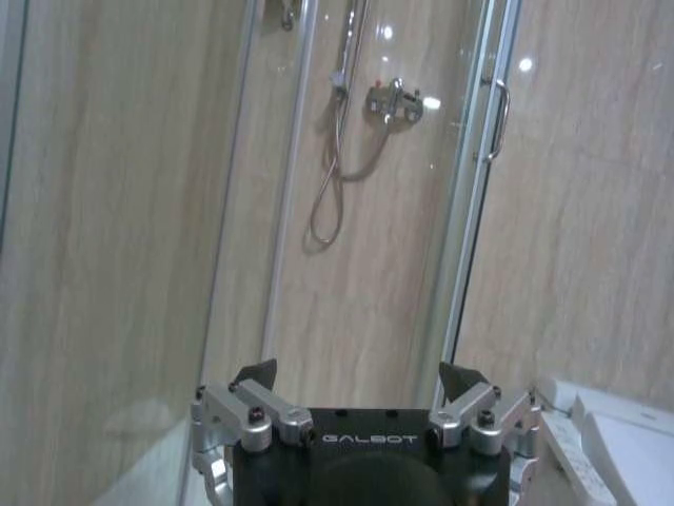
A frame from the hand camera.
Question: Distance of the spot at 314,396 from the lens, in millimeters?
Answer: ~1348 mm

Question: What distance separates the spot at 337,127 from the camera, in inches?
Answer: ~51.6 in

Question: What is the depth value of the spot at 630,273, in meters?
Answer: ~1.257 m

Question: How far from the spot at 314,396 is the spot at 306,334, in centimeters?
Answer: ~18.6 cm

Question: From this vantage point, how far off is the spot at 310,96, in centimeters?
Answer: ~131.8 cm

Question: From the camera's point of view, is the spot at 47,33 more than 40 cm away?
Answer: yes

